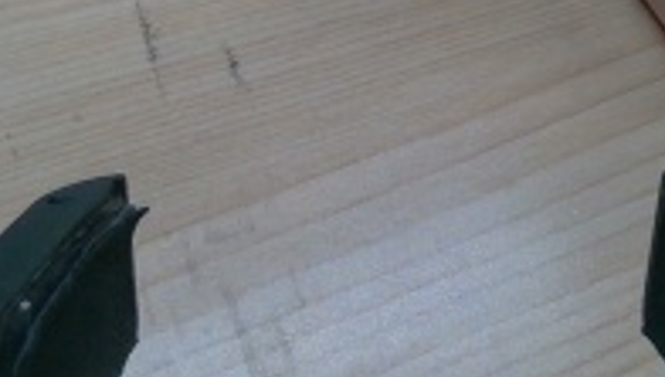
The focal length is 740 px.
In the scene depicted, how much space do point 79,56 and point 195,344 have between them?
0.091 meters

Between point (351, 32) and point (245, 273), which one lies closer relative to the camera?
point (245, 273)

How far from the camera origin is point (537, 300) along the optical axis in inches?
7.09

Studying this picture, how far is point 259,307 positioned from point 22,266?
107 mm

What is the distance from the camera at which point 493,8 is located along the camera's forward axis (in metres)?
0.217

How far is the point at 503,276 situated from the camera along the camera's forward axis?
18.2cm

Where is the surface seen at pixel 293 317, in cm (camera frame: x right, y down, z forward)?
(-0.9, 3.1, 17.7)

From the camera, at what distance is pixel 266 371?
17.2 cm

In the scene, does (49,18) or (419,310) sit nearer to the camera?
(419,310)

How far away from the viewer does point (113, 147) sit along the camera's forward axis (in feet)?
0.643

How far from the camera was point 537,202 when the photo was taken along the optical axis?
0.627ft

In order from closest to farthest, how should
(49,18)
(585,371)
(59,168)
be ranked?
(585,371) < (59,168) < (49,18)

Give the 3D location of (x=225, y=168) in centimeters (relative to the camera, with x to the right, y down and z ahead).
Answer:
(-2.8, -0.5, 19.4)

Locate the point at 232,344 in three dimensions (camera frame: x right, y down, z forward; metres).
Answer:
(-0.024, 0.037, 0.174)

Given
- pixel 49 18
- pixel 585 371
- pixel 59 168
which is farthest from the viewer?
pixel 49 18

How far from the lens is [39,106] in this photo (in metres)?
0.201

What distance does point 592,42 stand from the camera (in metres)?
0.213

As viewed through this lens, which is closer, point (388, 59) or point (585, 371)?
point (585, 371)

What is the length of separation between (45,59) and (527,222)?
140 mm

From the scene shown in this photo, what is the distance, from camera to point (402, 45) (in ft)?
0.692

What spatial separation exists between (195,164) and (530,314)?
0.304ft

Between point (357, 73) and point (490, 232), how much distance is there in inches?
2.28

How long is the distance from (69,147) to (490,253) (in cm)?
11.3
